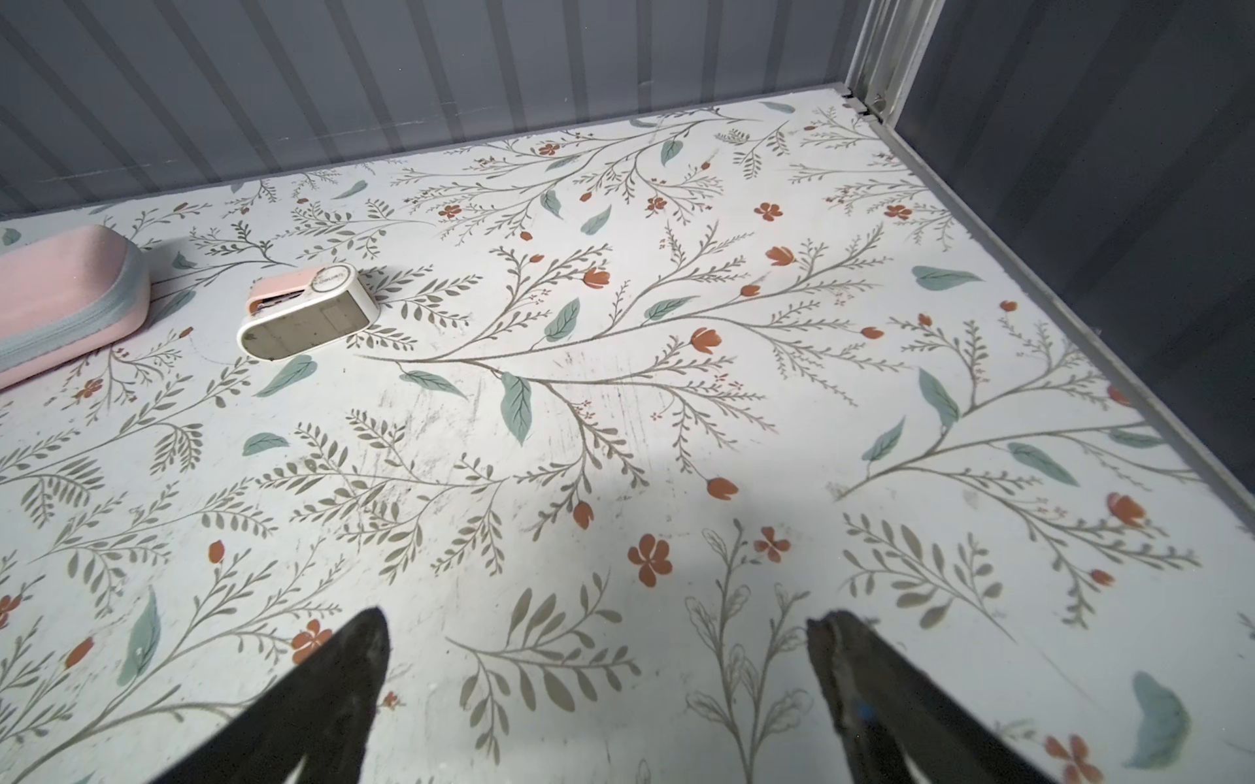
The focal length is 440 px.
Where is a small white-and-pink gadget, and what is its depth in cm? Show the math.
Position in the image: (306, 313)
Edges: (289, 274), (315, 346)
Span in pixels = sqrt((315 - 289)^2 + (346 - 274)^2) = 77 px
Actual span: about 4.0 cm
Depth = focal length * actual span / span in pixels = 440 * 4.0 / 77 = 22.9 cm
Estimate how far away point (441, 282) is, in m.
0.266
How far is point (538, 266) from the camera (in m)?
0.266
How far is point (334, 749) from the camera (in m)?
0.082
